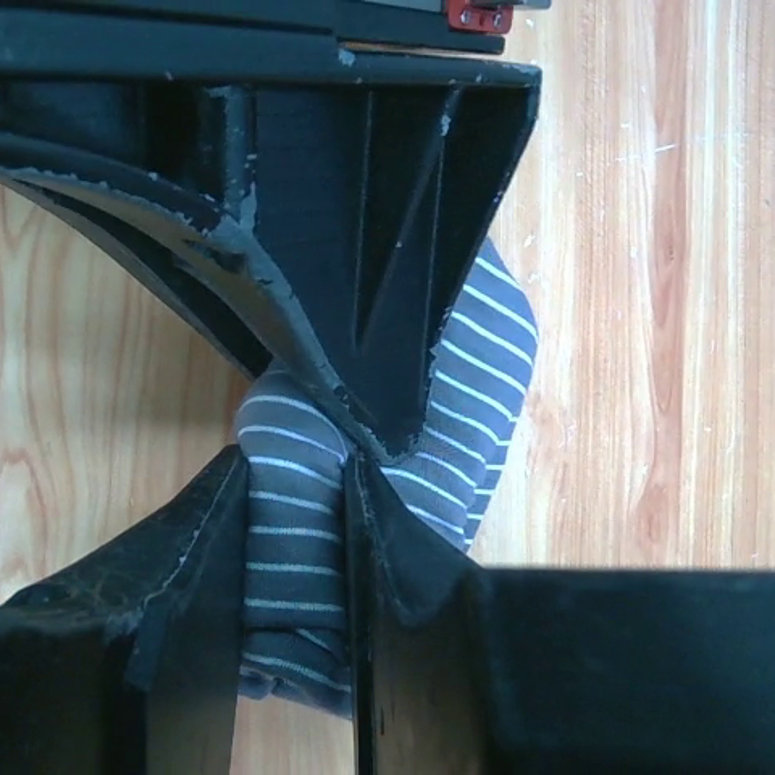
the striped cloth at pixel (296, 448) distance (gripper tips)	0.7 inches
